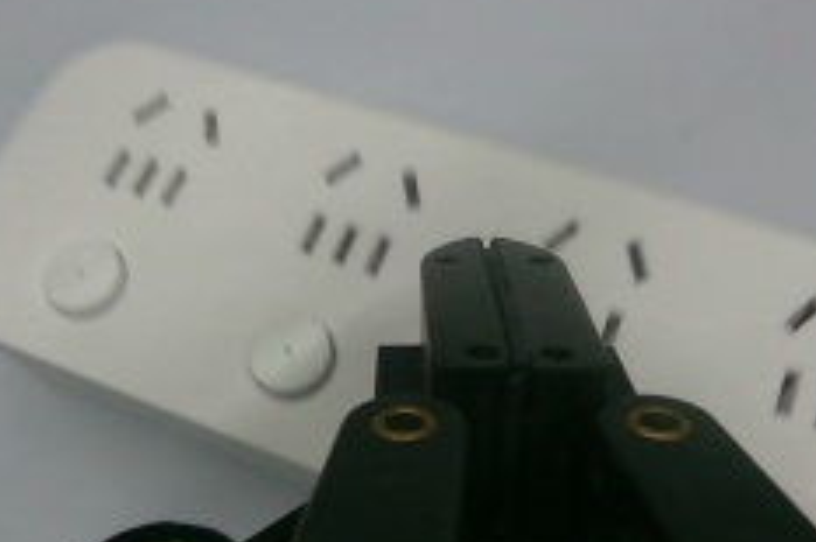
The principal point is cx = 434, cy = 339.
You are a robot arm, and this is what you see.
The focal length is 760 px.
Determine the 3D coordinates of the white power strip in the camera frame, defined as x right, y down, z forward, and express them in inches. [-1.6, -0.9, 5.5]
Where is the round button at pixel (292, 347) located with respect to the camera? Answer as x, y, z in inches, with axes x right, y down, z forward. [-0.9, 0.1, 5.0]
